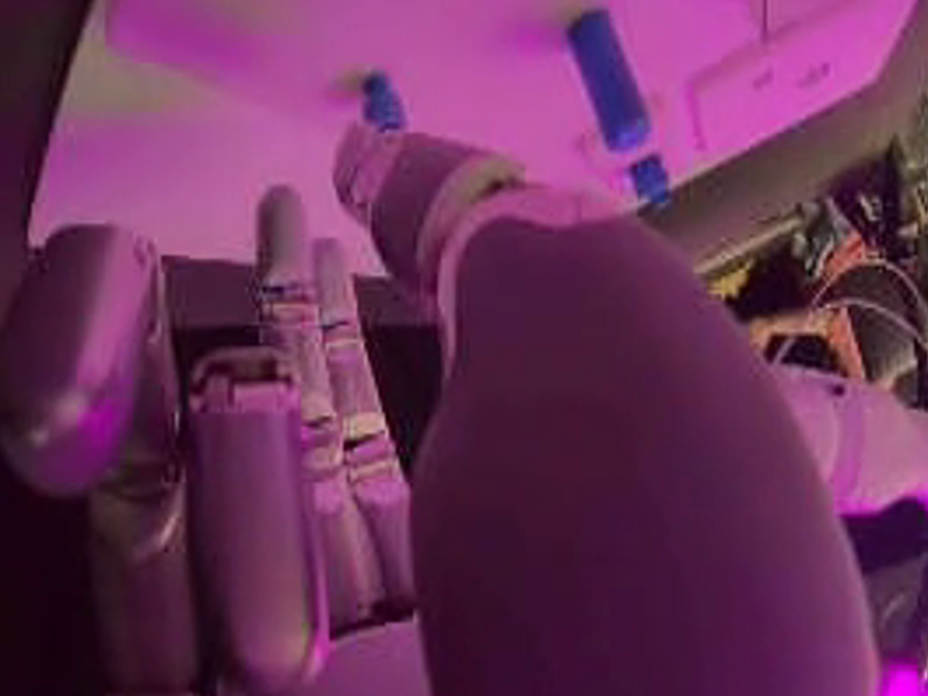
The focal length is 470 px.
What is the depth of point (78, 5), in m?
0.089
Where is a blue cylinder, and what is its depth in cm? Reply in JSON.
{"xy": [593, 43], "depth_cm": 13.9}
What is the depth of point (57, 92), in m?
0.103
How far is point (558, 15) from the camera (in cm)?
14.9
